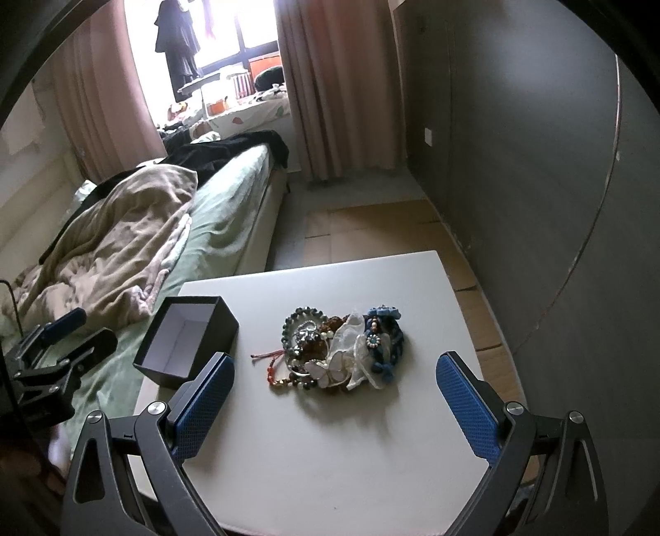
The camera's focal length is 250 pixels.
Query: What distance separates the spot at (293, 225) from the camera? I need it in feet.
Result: Estimated at 4.3 ft.
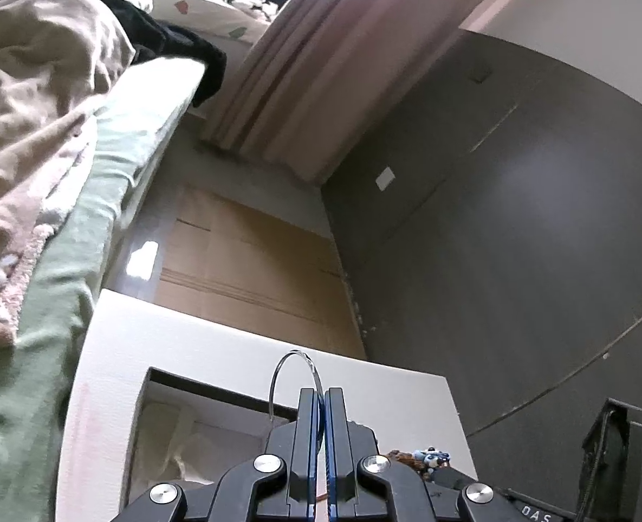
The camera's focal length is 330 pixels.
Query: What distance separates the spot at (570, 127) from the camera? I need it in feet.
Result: Estimated at 2.3 ft.
